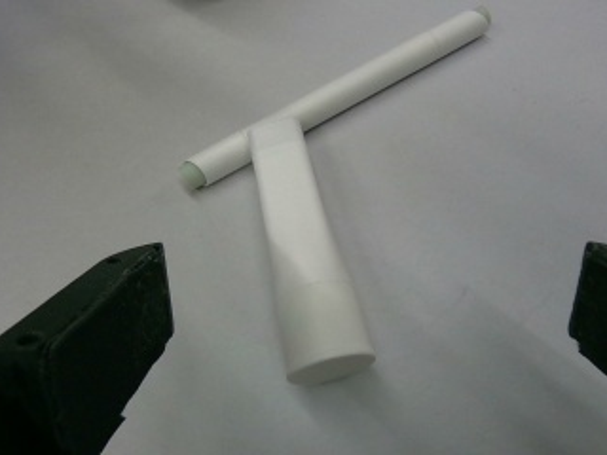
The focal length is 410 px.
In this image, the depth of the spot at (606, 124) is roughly 0.145 meters.
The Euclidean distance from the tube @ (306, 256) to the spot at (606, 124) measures 0.124 meters.
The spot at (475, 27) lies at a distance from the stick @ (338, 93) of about 0.067 meters.
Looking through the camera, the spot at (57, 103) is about 0.210 meters away.
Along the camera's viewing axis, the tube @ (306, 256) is 0.118 meters out.
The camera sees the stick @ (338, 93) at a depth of 0.164 meters.
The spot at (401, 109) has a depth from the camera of 0.167 meters.
